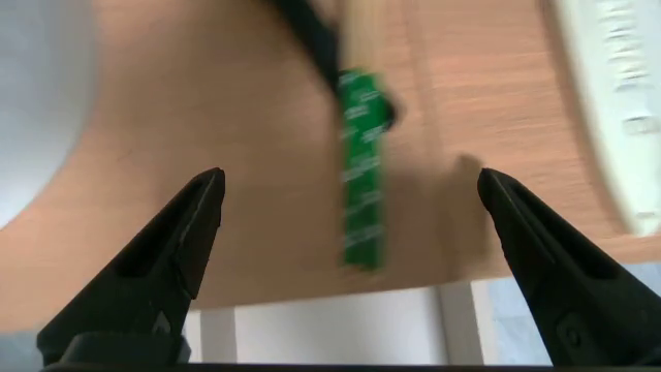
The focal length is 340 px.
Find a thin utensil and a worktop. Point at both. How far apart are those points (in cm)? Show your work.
Thin utensil: pixel (364, 171), depth ≈ 12.4 cm
Worktop: pixel (208, 124), depth ≈ 13.9 cm
Difference across the image ≈ 6.6 cm
Depth difference = 13.9 − 12.4 = 1.5 cm
Straight-line distance = √(difference across the image² + depth difference²) = √(6.6² + 1.5²) = 6.8 cm
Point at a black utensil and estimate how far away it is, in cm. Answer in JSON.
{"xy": [310, 36], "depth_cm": 14.0}
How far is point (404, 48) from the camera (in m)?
0.142
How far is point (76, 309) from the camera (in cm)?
6.9
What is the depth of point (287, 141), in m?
0.138
